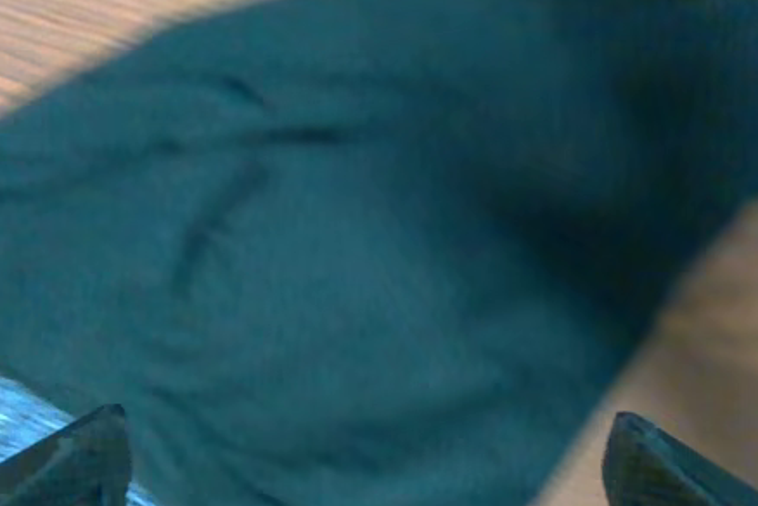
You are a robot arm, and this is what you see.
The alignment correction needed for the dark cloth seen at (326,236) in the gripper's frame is 2.2 cm left and 3.8 cm down.
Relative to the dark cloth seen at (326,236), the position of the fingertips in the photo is lower.
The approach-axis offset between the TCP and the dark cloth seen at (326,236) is 18.2 cm.
